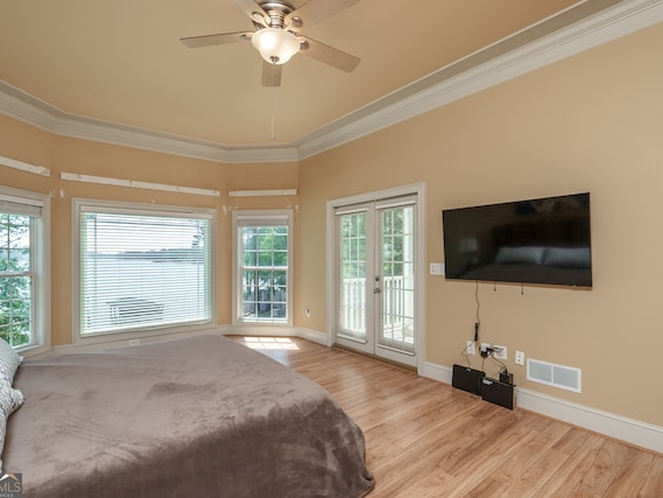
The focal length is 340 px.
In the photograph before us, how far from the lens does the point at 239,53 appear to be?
275cm

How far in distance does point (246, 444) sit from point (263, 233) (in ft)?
13.4

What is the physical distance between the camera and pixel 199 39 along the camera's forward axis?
200 cm

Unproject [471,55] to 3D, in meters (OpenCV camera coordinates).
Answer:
(1.15, -1.60, 2.88)

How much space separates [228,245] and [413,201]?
117 inches

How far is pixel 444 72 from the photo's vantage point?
10.3 feet

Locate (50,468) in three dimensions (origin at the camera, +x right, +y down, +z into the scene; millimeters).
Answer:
(-931, 725, 1103)

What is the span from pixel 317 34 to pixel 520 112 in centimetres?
178

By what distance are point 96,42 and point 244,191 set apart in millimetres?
2810

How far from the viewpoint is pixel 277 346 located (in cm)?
471

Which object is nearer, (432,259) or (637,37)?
(637,37)

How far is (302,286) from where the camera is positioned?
5.23 metres

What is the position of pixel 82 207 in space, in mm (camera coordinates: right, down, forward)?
(-3114, -522, 4169)

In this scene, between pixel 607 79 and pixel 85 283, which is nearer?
pixel 607 79

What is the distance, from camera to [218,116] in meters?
3.98

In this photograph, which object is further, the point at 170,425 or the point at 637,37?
the point at 637,37

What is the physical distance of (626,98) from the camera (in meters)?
2.42

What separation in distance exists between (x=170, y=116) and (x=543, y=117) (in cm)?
379

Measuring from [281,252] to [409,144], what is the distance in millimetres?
2545

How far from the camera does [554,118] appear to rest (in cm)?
274

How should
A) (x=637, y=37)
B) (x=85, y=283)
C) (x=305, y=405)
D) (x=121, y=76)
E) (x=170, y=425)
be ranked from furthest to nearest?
1. (x=85, y=283)
2. (x=121, y=76)
3. (x=637, y=37)
4. (x=305, y=405)
5. (x=170, y=425)

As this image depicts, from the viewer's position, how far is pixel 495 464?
214 cm

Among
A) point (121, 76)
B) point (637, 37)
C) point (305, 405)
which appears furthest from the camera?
point (121, 76)
